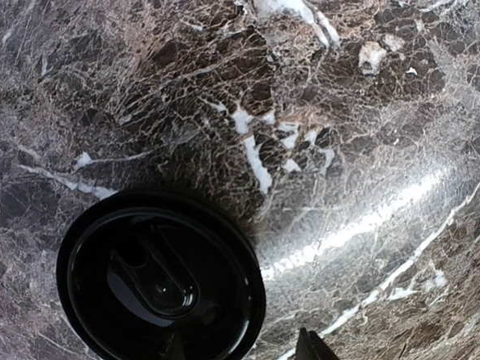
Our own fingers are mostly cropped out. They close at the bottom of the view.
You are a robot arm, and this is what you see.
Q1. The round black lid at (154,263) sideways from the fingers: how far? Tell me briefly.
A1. For the round black lid: 3.7 cm left.

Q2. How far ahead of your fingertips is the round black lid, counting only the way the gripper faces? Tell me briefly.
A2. Around 3.2 cm to go.

